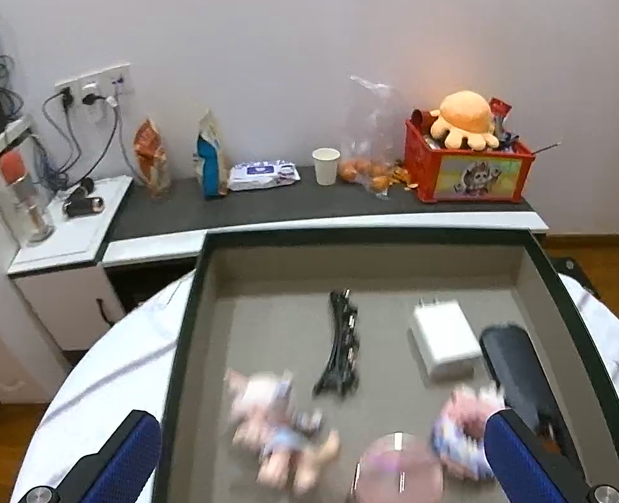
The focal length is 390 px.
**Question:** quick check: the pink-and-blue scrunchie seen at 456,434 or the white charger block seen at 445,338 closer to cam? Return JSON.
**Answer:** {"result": "pink-and-blue scrunchie"}

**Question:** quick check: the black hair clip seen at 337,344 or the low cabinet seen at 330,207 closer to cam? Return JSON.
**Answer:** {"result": "black hair clip"}

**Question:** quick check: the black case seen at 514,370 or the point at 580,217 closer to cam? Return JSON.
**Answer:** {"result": "black case seen at 514,370"}

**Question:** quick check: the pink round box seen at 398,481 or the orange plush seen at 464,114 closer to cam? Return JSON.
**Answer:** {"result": "pink round box"}

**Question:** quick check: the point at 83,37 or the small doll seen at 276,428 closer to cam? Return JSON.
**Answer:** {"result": "small doll seen at 276,428"}

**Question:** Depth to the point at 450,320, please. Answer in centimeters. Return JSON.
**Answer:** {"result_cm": 27.6}

